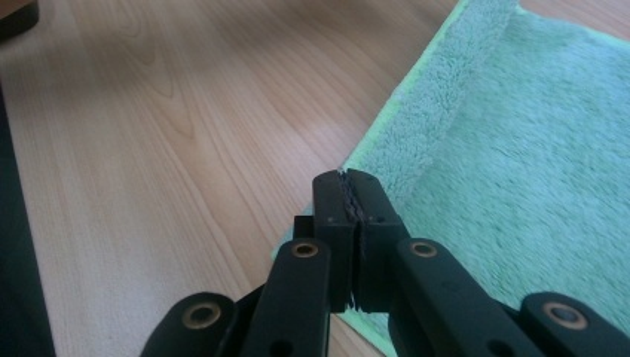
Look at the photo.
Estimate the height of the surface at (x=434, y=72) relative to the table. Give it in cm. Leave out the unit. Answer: 2.3
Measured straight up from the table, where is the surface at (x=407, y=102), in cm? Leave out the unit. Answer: 2.6
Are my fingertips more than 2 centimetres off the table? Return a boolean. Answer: true
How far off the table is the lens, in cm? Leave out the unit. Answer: 15.9
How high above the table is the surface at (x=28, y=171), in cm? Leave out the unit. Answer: 0.0
